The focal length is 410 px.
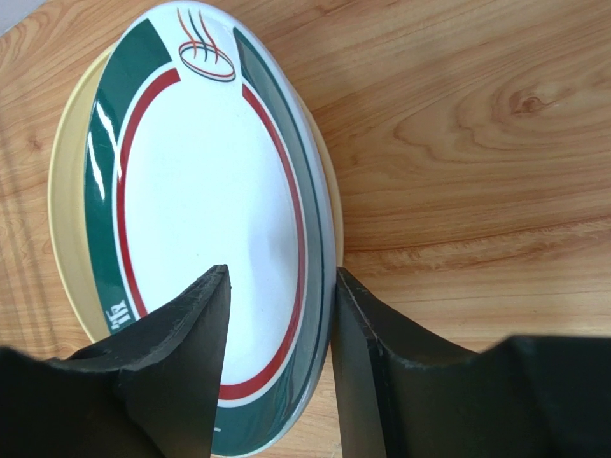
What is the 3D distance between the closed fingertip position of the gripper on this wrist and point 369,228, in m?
0.058

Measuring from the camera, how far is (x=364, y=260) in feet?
0.626

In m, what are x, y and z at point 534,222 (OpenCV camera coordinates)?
(0.085, -0.003, 0.159)

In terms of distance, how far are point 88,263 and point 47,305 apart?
4.79 inches

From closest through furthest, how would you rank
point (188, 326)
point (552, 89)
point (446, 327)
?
point (188, 326) → point (552, 89) → point (446, 327)

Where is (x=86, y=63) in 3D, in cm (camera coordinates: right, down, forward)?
(-14.4, -10.9, 26.0)

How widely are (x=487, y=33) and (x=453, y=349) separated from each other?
0.131 m

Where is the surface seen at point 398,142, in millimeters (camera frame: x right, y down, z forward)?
(39, -37, 177)

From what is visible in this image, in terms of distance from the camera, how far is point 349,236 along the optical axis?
192mm

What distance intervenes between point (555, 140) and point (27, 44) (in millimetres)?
340

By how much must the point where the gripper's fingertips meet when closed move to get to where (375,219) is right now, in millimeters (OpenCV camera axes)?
(42, -21, 37)

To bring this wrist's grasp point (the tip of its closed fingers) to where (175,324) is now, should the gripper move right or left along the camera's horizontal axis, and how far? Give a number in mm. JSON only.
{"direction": "left", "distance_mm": 17}

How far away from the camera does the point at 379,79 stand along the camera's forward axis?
177 millimetres

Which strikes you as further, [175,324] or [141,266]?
[141,266]

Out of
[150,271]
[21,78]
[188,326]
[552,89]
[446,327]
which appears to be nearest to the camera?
[188,326]

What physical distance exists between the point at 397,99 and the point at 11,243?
1.095ft

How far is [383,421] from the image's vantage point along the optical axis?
6.5 centimetres

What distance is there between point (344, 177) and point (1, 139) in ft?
0.985

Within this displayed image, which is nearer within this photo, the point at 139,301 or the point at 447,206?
the point at 447,206

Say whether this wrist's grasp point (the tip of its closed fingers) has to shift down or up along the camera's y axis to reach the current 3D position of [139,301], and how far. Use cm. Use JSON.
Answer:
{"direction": "down", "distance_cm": 2.5}

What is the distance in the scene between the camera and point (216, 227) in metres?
0.198

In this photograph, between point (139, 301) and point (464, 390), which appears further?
point (139, 301)

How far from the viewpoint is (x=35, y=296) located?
1.060 feet

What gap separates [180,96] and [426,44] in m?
0.110

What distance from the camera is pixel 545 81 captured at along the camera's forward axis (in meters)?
0.151

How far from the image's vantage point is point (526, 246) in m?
0.161

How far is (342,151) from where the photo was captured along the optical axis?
0.619ft
